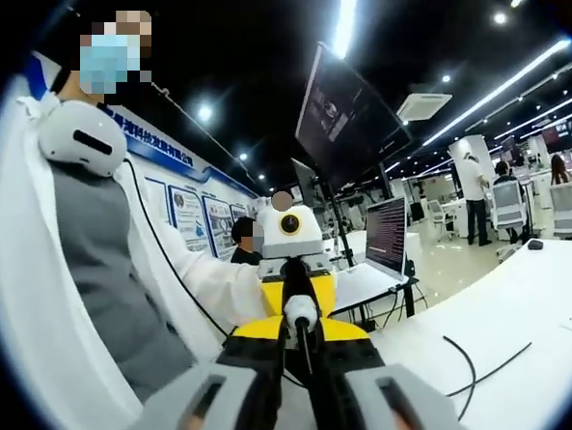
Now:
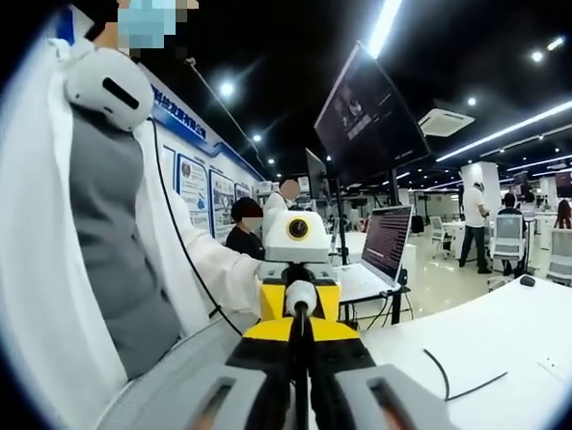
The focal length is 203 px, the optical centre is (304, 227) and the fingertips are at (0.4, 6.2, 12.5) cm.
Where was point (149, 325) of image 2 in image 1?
[160, 360]
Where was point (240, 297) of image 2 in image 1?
[247, 307]
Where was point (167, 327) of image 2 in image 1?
[178, 359]
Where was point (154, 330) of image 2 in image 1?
[166, 365]
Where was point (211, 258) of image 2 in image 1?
[214, 275]
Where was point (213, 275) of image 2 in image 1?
[218, 293]
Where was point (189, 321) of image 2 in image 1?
[200, 350]
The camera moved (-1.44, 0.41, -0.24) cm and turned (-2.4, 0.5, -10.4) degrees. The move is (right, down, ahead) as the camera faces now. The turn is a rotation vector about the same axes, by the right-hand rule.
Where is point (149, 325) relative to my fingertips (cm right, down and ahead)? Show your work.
Same point in image 1: (160, 360)
Lens distortion: too large to triangulate
Estimated depth ≈ 16.8 cm
Right of the camera ≈ -18.3 cm
Down from the camera ≈ 11.6 cm
Offset = (right, down, depth) - fingertips = (-18.3, 11.6, 16.8) - (0.4, 6.2, 12.5) = (-18.7, 5.4, 4.3) cm
Between the fingers? no
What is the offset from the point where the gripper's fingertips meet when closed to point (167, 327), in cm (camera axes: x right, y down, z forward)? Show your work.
Same point in image 1: (178, 359)
Lens distortion: too large to triangulate
Estimated depth ≈ 19.7 cm
Right of the camera ≈ -17.9 cm
Down from the camera ≈ 13.0 cm
Offset = (right, down, depth) - fingertips = (-17.9, 13.0, 19.7) - (0.4, 6.2, 12.5) = (-18.3, 6.8, 7.2) cm
Between the fingers? no
